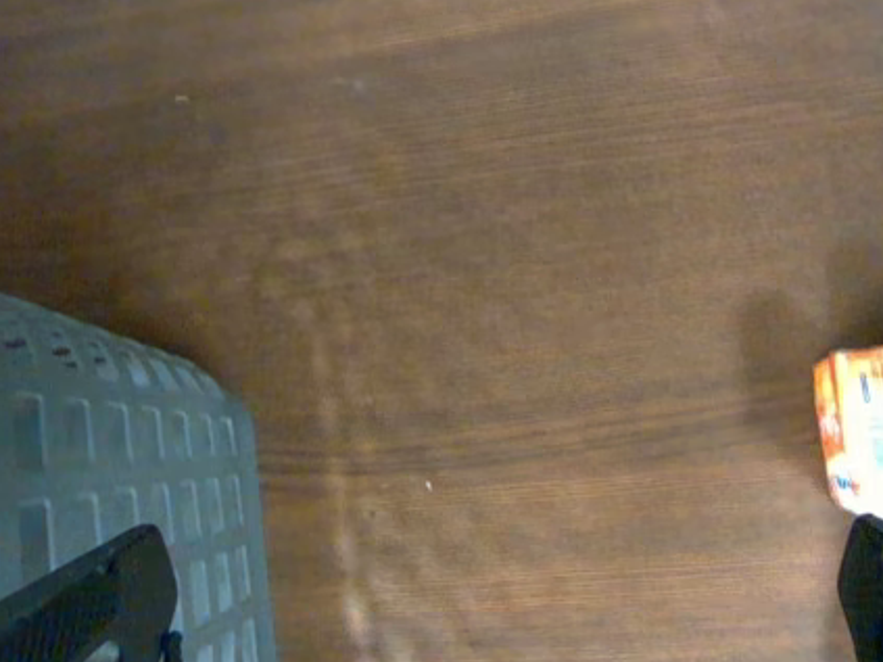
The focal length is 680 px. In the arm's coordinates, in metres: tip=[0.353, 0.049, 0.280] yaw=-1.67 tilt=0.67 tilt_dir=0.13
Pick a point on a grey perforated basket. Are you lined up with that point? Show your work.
Grey perforated basket: at (42, 435)
Going straight down, the gripper lands at: (601, 480)
Error right in the picture ≈ -0.176 m
Error up in the picture ≈ 0.019 m
Picture right, in the arm's axes = (cos(yaw), sin(yaw)) = (cos(-1.67), sin(-1.67)) = (-0.099, -0.995)
Picture up, in the arm's axes = (-sin(yaw), cos(yaw)) = (0.995, -0.099)
Move = error right × picture right + error up × picture up = -0.176 × (-0.099, -0.995) + 0.019 × (0.995, -0.099) = (0.036, 0.173) m
Goal = tip + move = (0.353, 0.049) + (0.036, 0.173) = (0.389, 0.222) m
Length of the move = √(0.036² + 0.173²) = 0.177 m
Lined up (within 0.02 m)? 0.177 ≥ 0.02, so no
